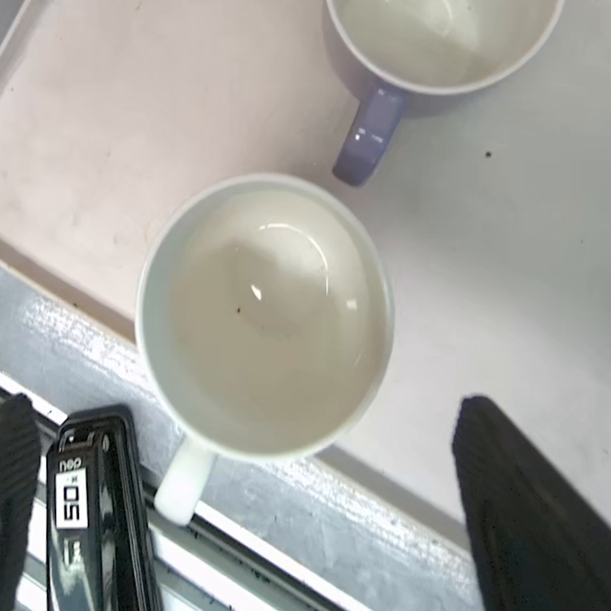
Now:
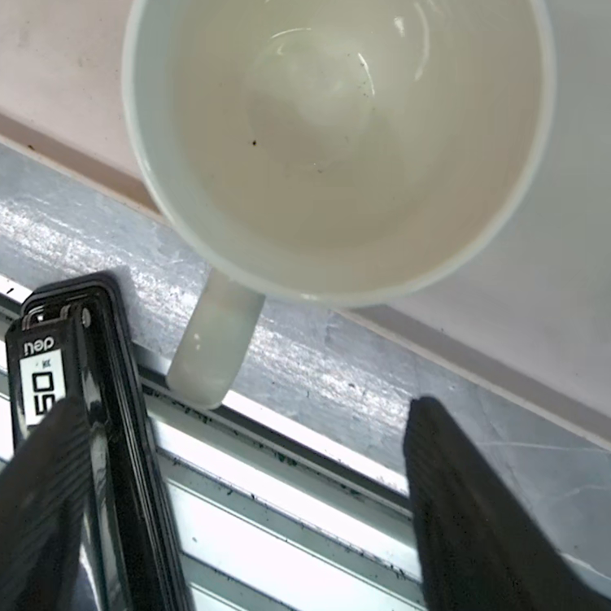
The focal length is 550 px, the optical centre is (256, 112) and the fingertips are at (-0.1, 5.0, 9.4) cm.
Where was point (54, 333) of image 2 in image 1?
[82, 454]
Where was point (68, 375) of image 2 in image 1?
[90, 490]
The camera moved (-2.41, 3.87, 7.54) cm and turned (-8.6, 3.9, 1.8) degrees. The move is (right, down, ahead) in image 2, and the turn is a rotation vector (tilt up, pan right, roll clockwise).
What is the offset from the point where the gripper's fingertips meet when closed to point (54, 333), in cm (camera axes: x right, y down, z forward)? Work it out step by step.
Match in image 1: (82, 454)
Lens distortion: small, but non-square pixels can throw off triangulation
Estimated depth: about 17.7 cm
Right of the camera: about -6.5 cm
Down from the camera: about 6.7 cm
Offset = (right, down, depth) - fingertips = (-6.5, 6.7, 17.7) - (-0.1, 5.0, 9.4) = (-6.4, 1.7, 8.3) cm
Is that point where the fingertips would close? no
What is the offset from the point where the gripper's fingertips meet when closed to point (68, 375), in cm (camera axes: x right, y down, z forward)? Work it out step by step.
Match in image 1: (90, 490)
Lens distortion: small, but non-square pixels can throw off triangulation
Estimated depth: about 17.2 cm
Right of the camera: about -5.9 cm
Down from the camera: about 7.7 cm
Offset = (right, down, depth) - fingertips = (-5.9, 7.7, 17.2) - (-0.1, 5.0, 9.4) = (-5.8, 2.7, 7.8) cm
Is that point where the fingertips would close? no
